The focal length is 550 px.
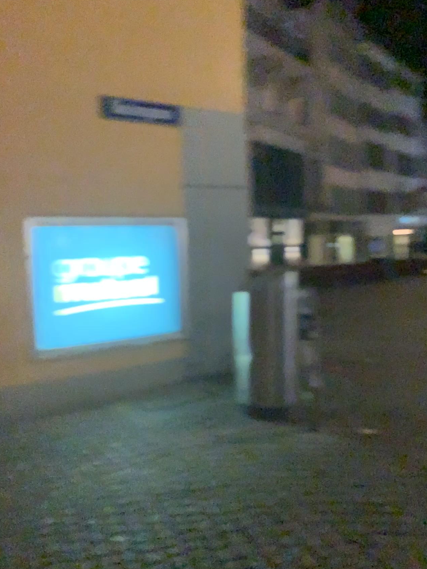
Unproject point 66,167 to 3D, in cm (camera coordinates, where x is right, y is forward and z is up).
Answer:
(-134, 496, 107)

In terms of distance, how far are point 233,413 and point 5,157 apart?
293cm

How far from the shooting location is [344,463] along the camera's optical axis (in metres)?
3.68

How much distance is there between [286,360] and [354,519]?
1.84 meters

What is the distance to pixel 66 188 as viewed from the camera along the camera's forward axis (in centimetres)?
495

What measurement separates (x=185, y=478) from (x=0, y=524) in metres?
1.10

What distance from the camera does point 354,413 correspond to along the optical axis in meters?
4.65

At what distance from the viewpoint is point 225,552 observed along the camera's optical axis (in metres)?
2.72

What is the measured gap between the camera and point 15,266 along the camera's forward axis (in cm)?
473

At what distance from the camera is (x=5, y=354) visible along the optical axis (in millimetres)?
4733

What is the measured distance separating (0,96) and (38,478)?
3.13 meters

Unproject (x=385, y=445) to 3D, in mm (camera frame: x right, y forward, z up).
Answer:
(1234, 3975, -1161)

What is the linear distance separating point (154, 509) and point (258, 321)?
1.86m

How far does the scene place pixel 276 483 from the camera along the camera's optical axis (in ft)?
11.2

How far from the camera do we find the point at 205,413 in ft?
15.6

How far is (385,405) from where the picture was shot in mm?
4797

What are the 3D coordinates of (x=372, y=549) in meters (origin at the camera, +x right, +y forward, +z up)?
(0.77, 2.68, -1.28)

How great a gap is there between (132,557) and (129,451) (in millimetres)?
1305
